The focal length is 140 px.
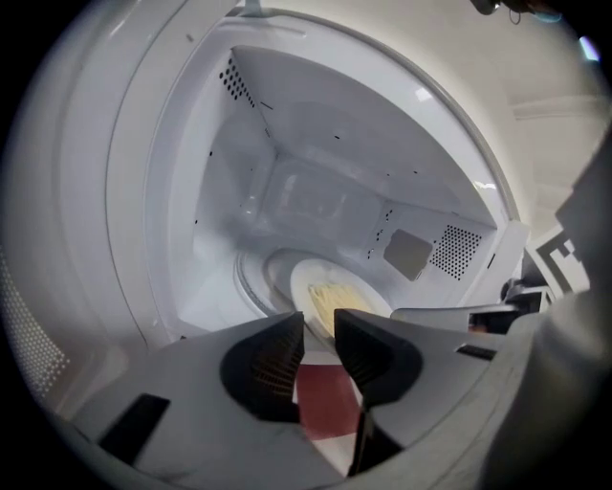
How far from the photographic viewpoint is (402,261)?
23.1cm

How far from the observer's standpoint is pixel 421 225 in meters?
0.213

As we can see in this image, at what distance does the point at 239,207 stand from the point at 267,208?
82mm

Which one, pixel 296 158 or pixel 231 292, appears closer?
pixel 231 292

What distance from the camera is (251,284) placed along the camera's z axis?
0.146 meters

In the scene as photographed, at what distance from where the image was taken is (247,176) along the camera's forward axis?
20.8 cm

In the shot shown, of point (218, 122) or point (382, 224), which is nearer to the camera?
point (218, 122)

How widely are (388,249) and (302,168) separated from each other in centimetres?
24.4

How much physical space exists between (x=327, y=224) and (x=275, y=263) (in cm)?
17.1

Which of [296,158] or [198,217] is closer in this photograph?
[198,217]

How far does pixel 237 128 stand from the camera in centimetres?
9.7

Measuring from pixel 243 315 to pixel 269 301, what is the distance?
2.9 cm

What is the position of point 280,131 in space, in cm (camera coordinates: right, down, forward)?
(-4.0, -14.1, 15.5)

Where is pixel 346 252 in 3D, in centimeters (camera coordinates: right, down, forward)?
(8.7, 2.5, 35.7)

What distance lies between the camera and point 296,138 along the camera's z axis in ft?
0.580

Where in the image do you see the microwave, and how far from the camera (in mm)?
(316, 143), 185 mm

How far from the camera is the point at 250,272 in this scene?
0.537 feet

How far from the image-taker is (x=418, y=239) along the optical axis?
0.212 metres
